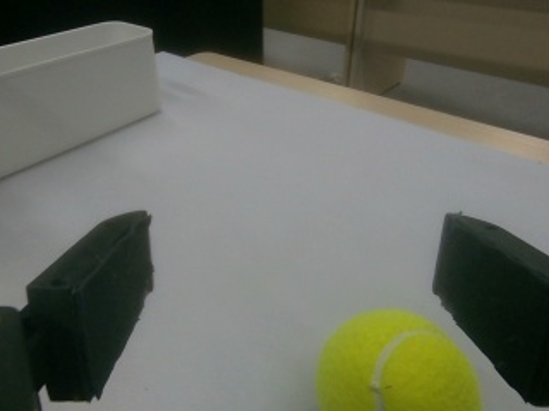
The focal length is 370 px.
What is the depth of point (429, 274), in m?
0.262
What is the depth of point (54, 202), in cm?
33.6
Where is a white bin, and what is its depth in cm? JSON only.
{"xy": [60, 86], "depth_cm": 36.8}
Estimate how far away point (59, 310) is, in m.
0.061
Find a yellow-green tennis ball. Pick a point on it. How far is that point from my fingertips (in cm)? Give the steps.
Where the fingertips would meet: at (287, 227), depth ≈ 11.2 cm
Yellow-green tennis ball: at (393, 367), depth ≈ 14.0 cm
Forward = object depth - fingertip depth = 14.0 - 11.2 = 2.8 cm
Right of the fingertips ≈ 4.2 cm
Down from the fingertips ≈ 5.5 cm
Straight-line distance = √(forward² + right² + down²) = √(2.8² + 4.2² + 5.5²) = 7.5 cm
